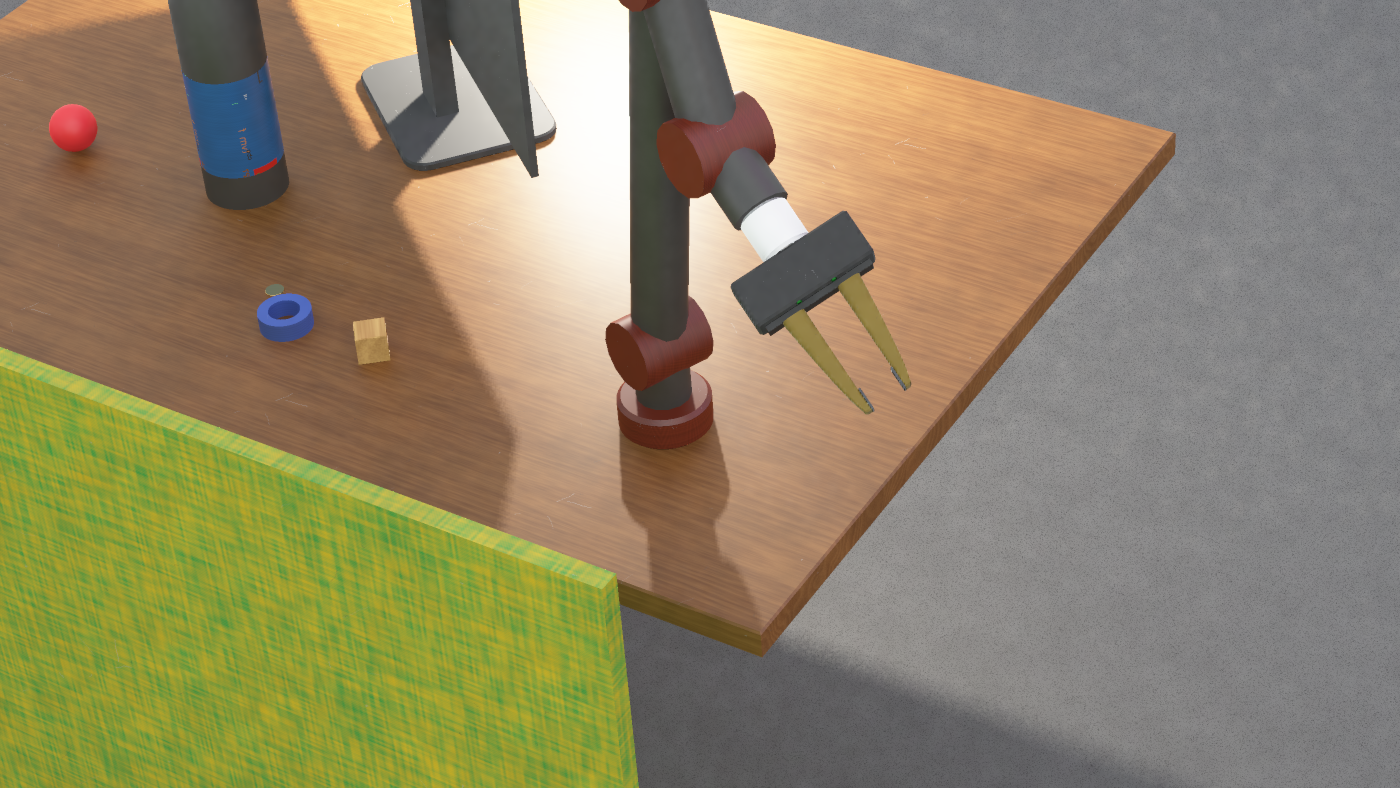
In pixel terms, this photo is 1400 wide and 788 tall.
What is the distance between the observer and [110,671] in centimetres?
267.0

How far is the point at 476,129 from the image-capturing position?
3143 mm

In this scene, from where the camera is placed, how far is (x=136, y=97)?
10.675 ft

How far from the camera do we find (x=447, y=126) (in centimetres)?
315.1

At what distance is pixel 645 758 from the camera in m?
3.47

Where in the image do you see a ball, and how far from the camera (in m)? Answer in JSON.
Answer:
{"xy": [73, 128], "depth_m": 3.140}

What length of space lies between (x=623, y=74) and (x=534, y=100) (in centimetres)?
11.2

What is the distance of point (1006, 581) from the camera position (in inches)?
144.68

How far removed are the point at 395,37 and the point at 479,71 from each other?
335 mm

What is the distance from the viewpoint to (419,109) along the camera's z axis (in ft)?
10.44

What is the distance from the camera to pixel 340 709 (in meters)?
2.50

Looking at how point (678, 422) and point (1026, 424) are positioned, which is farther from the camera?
point (1026, 424)

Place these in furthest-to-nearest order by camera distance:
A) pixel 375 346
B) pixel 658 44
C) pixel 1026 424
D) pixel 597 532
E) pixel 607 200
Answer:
pixel 1026 424, pixel 607 200, pixel 375 346, pixel 597 532, pixel 658 44

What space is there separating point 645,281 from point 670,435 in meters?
0.17

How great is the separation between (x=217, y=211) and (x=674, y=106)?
80.7cm

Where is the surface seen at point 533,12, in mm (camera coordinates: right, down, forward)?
(-190, -434, 3344)

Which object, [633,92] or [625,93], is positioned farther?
[625,93]

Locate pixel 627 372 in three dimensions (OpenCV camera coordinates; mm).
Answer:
(-66, -20, 2687)
